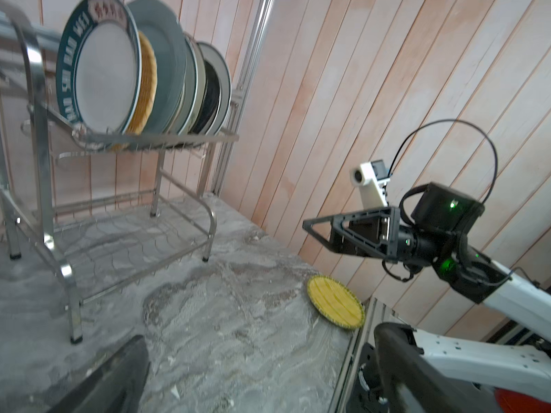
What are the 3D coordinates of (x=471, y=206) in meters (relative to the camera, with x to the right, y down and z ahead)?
(0.271, 0.001, 0.338)

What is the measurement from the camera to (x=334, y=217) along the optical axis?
32.5 cm

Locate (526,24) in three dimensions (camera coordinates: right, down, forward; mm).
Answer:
(546, -373, 549)

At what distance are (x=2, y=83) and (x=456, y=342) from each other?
36.64 inches

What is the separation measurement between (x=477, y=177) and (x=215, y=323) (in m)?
0.725

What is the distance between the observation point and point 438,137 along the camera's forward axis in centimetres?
65.2

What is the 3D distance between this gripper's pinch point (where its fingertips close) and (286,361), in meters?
0.448

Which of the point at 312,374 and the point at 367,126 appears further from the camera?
the point at 367,126

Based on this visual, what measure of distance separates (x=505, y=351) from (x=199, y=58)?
0.700 m

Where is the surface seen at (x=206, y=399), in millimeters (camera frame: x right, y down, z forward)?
(-113, 292, 362)

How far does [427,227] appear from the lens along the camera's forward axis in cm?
35.8

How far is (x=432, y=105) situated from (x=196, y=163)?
76.7cm

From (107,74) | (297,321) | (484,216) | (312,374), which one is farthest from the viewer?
(484,216)

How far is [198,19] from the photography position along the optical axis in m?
0.642

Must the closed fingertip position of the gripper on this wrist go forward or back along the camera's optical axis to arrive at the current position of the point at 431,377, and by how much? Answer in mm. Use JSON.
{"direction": "back", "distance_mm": 24}

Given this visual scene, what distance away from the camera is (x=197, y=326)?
454mm

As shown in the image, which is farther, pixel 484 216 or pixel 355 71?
pixel 355 71

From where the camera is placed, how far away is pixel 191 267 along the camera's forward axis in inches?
22.63

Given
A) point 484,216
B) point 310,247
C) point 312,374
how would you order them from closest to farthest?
point 312,374
point 484,216
point 310,247

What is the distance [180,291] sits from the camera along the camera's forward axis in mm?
504

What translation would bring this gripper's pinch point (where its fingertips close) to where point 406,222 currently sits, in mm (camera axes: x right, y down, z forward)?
(203, -29, 271)

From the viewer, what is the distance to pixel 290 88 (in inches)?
32.05

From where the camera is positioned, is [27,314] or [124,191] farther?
[124,191]

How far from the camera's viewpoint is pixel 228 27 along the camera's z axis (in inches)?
28.65

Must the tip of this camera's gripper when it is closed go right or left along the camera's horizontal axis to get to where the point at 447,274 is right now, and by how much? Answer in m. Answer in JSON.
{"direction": "right", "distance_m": 0.262}

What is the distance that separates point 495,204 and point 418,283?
27.7cm

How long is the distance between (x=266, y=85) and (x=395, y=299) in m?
0.816
